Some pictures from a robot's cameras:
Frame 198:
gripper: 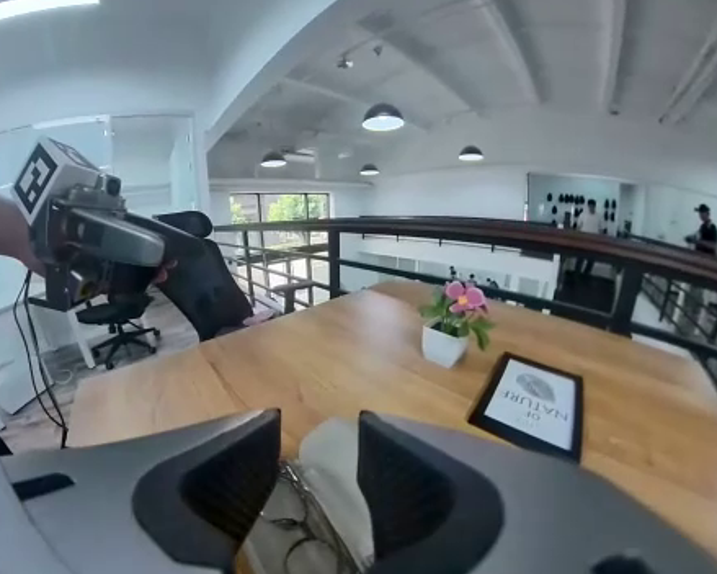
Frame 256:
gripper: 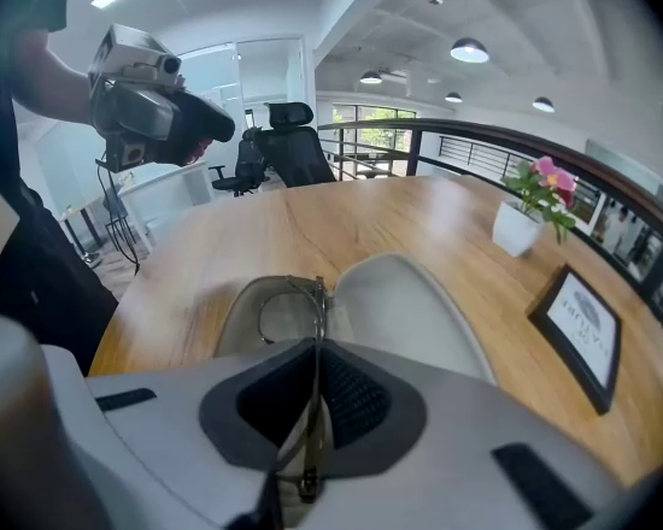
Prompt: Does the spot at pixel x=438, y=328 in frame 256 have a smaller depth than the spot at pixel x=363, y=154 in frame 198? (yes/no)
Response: yes

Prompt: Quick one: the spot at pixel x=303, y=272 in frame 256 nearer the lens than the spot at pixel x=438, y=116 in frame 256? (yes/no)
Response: yes

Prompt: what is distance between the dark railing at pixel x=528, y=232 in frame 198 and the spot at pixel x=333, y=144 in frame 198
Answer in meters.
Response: roughly 6.1 m

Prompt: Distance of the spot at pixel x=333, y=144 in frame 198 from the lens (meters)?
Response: roughly 5.7 m

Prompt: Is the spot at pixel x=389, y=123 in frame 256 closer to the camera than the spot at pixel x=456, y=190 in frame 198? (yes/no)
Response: yes

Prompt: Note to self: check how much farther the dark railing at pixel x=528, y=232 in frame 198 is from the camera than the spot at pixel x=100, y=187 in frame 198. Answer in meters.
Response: roughly 0.5 m

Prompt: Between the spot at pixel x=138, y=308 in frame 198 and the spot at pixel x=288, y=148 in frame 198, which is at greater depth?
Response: the spot at pixel x=288, y=148 in frame 198

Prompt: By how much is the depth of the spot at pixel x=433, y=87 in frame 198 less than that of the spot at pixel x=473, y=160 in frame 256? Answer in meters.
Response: 0.7 m

